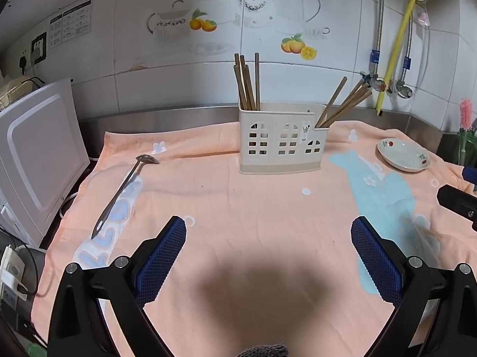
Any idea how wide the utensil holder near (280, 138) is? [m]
I'd say 0.186 m.
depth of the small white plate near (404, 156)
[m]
0.559 m, roughly.
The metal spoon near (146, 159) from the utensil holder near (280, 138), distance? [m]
Straight line: 0.301 m.
